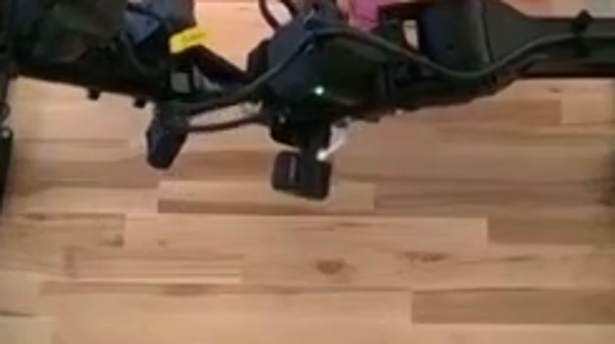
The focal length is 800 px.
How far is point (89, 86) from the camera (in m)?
0.675
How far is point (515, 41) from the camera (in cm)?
59.0
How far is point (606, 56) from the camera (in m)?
0.608
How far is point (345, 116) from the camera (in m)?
0.677
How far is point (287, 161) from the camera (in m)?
0.681
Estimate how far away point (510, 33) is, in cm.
59.2
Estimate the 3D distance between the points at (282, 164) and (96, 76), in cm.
17.2
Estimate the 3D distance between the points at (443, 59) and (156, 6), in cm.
23.8
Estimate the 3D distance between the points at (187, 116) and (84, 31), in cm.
11.6
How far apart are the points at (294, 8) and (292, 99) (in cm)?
11.1
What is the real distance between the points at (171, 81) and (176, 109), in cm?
3.5
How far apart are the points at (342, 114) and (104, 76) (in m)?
0.202
